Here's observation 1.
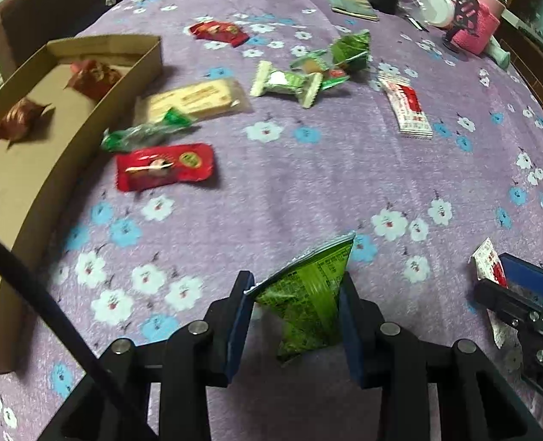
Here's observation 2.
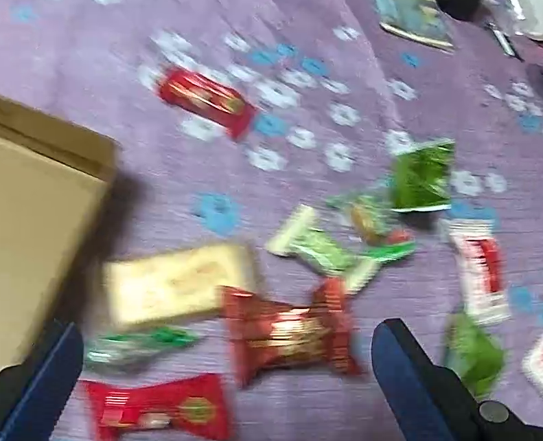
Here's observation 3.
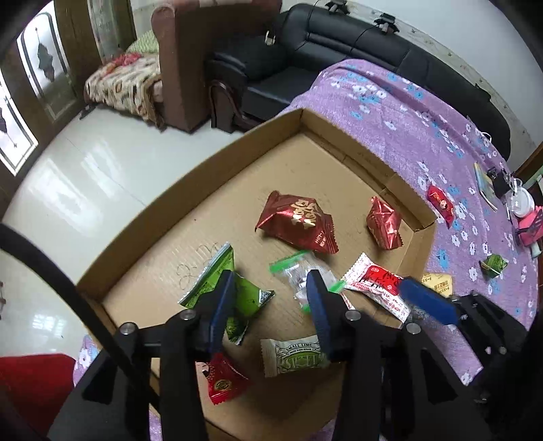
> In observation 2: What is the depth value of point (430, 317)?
about 24.2 cm
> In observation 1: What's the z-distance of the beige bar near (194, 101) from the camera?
about 18.3 cm
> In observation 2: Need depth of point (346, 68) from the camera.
about 32.8 cm
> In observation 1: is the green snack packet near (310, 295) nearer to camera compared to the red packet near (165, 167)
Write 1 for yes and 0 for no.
1
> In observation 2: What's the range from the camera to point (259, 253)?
about 23.9 cm
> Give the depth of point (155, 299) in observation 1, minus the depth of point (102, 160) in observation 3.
-101.6 cm
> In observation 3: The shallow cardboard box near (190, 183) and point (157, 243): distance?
about 6.1 cm
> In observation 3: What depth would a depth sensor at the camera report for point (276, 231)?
about 16.4 cm
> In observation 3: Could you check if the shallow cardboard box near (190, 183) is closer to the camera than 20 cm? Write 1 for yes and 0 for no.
1
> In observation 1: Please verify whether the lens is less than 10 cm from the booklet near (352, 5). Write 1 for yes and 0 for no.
0
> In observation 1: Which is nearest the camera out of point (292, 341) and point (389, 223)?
point (292, 341)
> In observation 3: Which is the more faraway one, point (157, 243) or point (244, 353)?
point (157, 243)
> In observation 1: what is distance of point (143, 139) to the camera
about 16.1 cm
